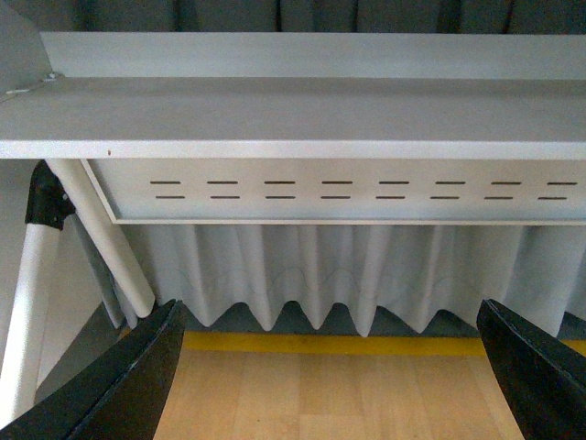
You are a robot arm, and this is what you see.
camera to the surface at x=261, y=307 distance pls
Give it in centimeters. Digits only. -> 74.0
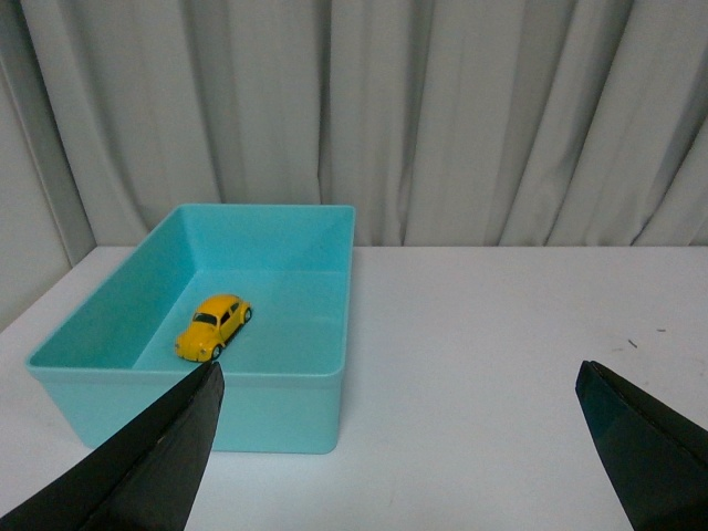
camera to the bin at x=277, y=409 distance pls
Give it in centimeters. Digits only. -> 33.3
